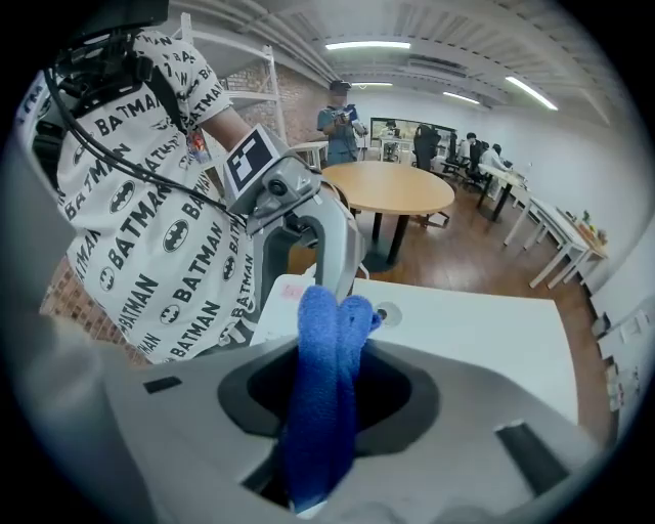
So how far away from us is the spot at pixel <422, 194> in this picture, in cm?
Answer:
Somewhere near 76.6 centimeters.
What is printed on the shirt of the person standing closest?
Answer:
The word BATMAN and bat logos
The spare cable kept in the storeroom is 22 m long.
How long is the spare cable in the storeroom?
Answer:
22 m
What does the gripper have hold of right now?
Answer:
A folded blue cloth
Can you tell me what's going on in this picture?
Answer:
A gripper holds a blue cloth over a white table while a person in a printed shirt stands close by, with a round wooden table and other people further back in a large room.
